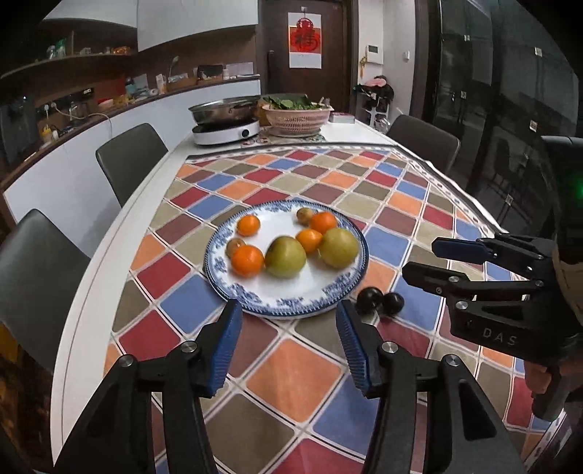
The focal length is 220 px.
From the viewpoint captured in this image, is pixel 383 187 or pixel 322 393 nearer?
pixel 322 393

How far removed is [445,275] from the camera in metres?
0.119

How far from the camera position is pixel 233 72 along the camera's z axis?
149.6 cm

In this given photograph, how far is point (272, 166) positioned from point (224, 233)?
272 millimetres

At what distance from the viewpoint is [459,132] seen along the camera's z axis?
1141 mm

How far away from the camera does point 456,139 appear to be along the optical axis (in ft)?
1.731

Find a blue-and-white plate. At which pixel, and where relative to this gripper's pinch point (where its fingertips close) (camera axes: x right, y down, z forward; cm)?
[291, 304], offset (0.3, 2.5, 10.3)

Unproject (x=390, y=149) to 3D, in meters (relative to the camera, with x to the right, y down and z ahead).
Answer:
(0.341, -0.332, 0.650)

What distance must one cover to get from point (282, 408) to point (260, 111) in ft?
2.835

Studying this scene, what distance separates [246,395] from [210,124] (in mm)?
767

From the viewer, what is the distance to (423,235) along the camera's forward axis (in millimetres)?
328

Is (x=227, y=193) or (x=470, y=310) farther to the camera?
(x=227, y=193)

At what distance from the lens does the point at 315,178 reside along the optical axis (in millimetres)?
471

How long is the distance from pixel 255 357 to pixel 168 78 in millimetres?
2223

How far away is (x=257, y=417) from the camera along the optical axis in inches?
6.18

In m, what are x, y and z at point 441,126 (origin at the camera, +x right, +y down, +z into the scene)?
(1.243, -0.987, 1.310)

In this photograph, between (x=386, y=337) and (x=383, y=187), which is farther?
(x=383, y=187)

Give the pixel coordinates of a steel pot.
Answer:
(223, 113)

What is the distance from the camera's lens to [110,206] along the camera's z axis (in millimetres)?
899
